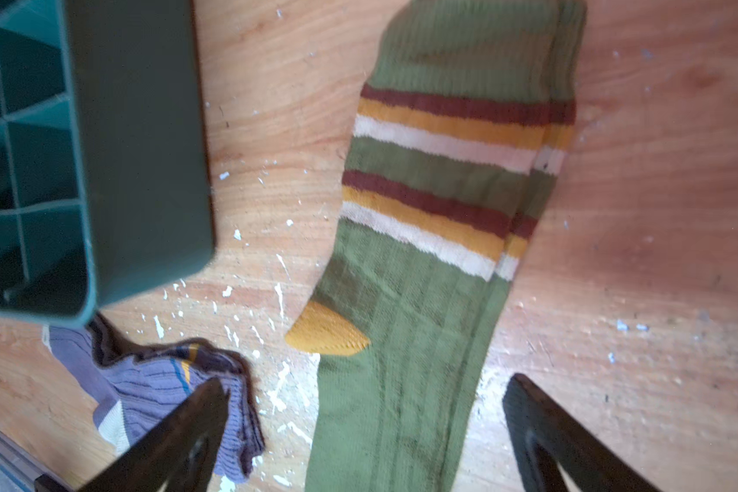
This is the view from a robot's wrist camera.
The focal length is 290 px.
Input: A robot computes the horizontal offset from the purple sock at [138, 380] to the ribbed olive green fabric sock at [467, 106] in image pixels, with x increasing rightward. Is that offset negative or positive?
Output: Positive
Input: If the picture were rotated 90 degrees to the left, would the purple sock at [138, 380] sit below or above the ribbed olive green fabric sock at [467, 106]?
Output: Below
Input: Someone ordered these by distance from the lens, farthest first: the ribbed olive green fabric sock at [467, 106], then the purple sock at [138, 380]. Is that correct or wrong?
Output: Wrong
